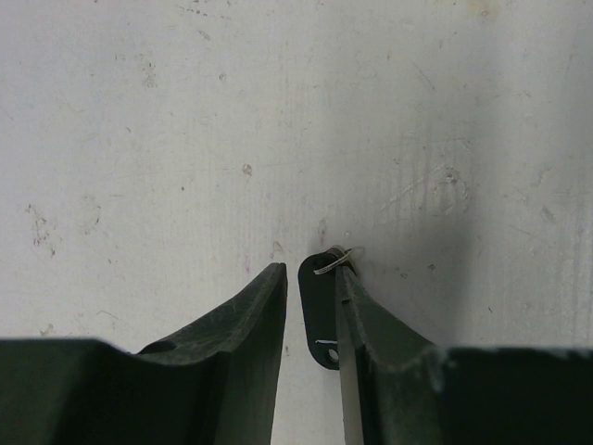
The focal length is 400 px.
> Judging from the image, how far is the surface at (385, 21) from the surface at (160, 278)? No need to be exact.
approx 16 centimeters
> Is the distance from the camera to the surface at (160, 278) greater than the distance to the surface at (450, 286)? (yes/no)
yes
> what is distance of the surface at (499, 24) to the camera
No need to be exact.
Estimated at 13 centimeters.
